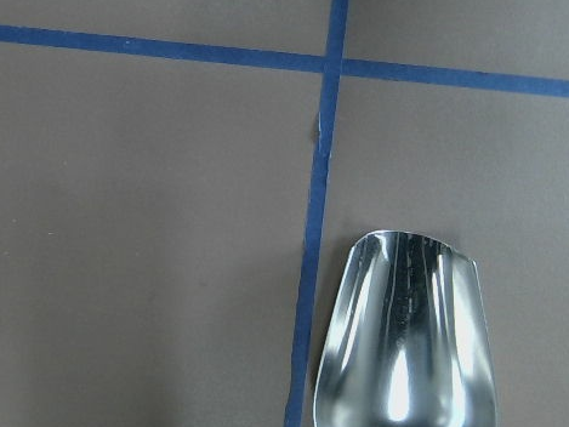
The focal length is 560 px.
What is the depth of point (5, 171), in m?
0.337
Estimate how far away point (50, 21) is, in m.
0.334
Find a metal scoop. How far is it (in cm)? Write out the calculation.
Pixel: (404, 392)
Endpoints: (319, 368), (493, 384)
Apparent size = √((493 − 319)² + (384 − 368)²) = 175 px
Actual size ≈ 9.6 cm
Distance = focal length × actual size / apparent size = 560 × 9.6 / 175 = 30.7 cm
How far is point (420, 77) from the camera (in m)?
0.328
